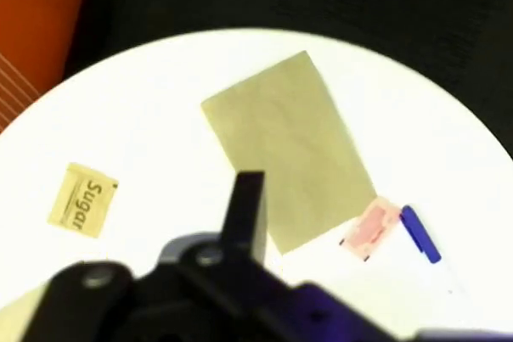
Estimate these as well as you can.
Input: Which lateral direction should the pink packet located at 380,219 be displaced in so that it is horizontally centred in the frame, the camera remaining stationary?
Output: left
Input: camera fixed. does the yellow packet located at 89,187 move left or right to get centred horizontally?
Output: right
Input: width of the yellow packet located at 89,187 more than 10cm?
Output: No.
